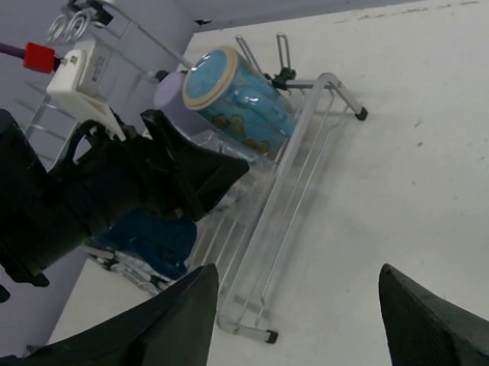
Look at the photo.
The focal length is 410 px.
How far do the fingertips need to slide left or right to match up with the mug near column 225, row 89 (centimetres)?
7.7 cm to the left

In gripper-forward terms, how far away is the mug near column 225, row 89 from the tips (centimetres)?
29.2 cm

